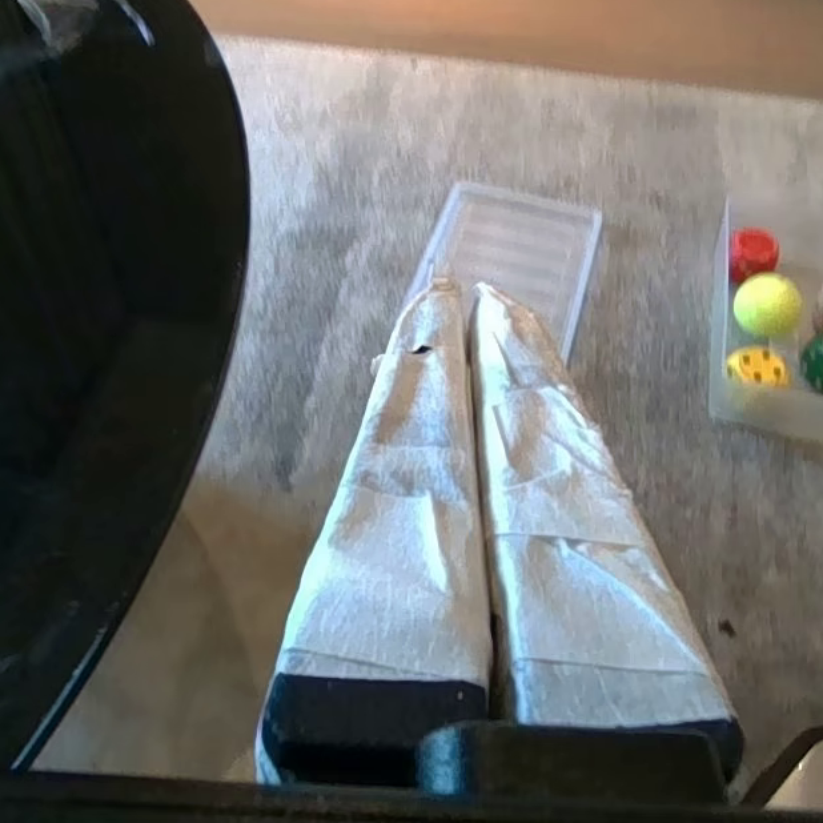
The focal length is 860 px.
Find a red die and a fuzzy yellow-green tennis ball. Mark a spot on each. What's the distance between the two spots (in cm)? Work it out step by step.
Red die: at (750, 241), depth ≈ 95.5 cm
Fuzzy yellow-green tennis ball: at (769, 298), depth ≈ 89.7 cm
Difference across the image ≈ 6.8 cm
Depth difference = 95.5 - 89.7 = 5.8 cm
Total distance = sqrt(difference across the image^2 + depth difference^2) = sqrt(6.8^2 + 5.8^2) = 8.9 cm
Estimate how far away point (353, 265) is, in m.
1.00
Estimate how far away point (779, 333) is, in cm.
90.7
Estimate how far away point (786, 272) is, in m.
0.99
